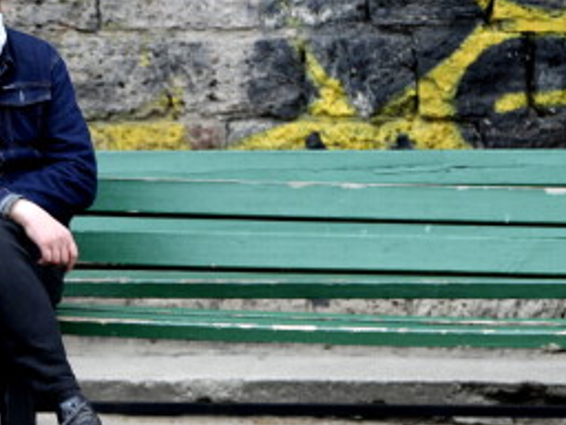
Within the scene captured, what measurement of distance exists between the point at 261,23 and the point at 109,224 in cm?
333

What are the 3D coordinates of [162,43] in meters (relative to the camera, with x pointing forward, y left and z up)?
(18.83, 0.45, 0.63)

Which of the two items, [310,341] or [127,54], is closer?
[310,341]

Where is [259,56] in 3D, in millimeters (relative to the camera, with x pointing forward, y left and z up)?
(18707, 86, 578)

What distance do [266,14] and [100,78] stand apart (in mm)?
689

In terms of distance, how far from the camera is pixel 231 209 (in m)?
14.9

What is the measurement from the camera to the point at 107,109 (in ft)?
62.0

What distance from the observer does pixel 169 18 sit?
18803 mm

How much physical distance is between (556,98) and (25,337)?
5.60 metres

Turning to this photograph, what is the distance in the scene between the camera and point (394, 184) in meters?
14.8

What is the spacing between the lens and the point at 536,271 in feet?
46.6

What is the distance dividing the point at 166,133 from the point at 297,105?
0.53 meters

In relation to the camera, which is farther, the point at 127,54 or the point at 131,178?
the point at 127,54

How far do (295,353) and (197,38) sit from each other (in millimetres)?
1247

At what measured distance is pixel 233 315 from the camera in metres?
14.6

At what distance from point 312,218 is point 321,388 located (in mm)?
2324

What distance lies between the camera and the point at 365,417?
1490 centimetres

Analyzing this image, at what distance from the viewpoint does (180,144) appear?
18.9m

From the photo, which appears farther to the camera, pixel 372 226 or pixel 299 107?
pixel 299 107

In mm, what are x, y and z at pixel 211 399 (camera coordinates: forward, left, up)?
(17072, 243, -632)

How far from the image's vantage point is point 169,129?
18.9 metres
